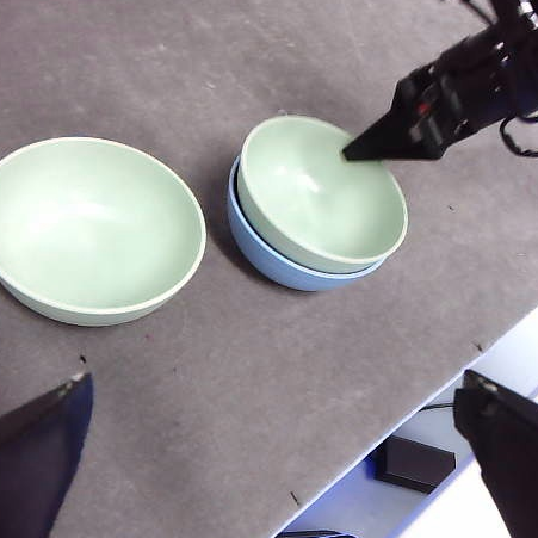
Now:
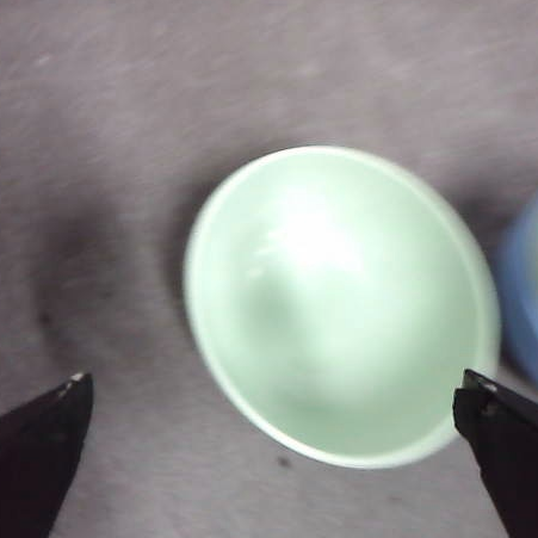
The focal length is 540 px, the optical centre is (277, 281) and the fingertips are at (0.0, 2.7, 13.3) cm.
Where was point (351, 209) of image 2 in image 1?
[101, 180]
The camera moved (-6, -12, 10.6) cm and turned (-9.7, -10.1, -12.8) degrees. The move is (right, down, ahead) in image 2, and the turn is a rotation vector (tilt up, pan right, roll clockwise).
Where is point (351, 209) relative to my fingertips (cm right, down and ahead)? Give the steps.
Same point in image 1: (101, 180)
Lens distortion: small
Corrected for the turn = (101, 180) rotated by (9.7, 10.1, 12.8) degrees = (232, 60)
Shift in y = 60 - 209 = -149 px
Pixels from centre = 60 - 281 = -221 px
Depth = (focal length * move down - pixels from centre * move ahead) / shift = (540 * (-12) - (-221) * 10.6) / (-149) = (-6480 - (-2342.6)) / (-149) = -4137.4 / (-149) = 27.8 cm
Right of the camera = (x - centre x) * depth / focal length = (351 - 277) * 27.8 / 540 = 3.8 cm
Down from the camera = (y - centre y) * depth / focal length = (209 - 281) * 27.8 / 540 = -3.7 cm
From the fingertips = (right, down, depth) - fingertips = (3.8, -3.7, 27.8) - (0.0, 2.7, 13.3) = (3.8, -6.4, 14.5) cm
Is that point where the fingertips would close? no
